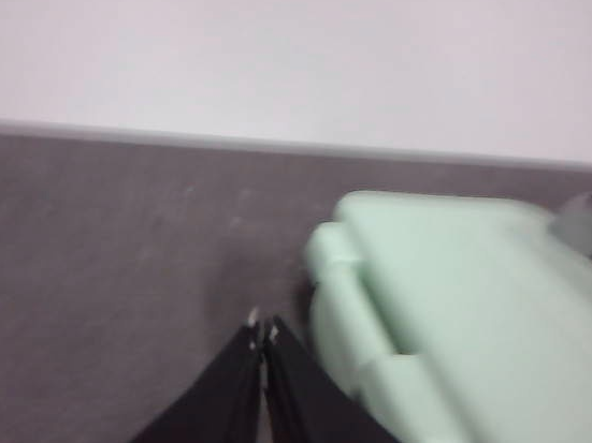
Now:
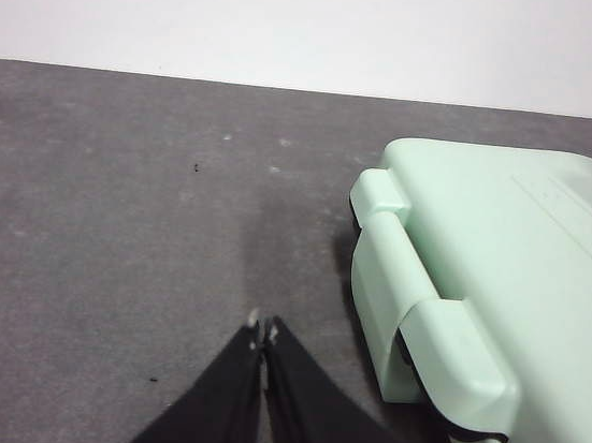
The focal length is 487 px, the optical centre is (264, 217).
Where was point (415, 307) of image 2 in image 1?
[370, 364]
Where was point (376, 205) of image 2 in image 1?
[332, 259]
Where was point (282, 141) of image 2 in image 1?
[241, 192]
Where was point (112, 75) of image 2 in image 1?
[70, 131]
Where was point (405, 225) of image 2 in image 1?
[360, 277]
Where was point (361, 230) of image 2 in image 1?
[318, 284]
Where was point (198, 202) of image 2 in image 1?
[160, 257]
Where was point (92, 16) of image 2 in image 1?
[51, 75]
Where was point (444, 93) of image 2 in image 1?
[393, 142]
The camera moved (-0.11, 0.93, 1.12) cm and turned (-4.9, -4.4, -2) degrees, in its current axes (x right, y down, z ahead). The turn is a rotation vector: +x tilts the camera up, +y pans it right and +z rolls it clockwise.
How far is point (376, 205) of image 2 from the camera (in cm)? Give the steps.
Same point in image 1: (332, 259)
Lens distortion: small
Without the rotation = (332, 259) rotated by (4.9, 4.4, 2) degrees = (369, 221)
Disparity in y = 221 - 205 = 16 px
Pixels from centre = 221 - 217 = 4 px
Depth = (focal length * move down - pixels from centre * move ahead) / disparity = (487 * 0.93 - 4 * 1.12) / 16 = (452.91 - 4.48) / 16 = 448.43 / 16 = 28.0 cm
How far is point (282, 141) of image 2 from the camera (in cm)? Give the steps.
Same point in image 1: (241, 192)
Lens distortion: small
Without the rotation = (241, 192) rotated by (4.9, 4.4, 2) degrees = (280, 150)
Disparity in y = 150 - 141 = 9 px, too small to triangulate
Depth by eye ~ 53.7 cm
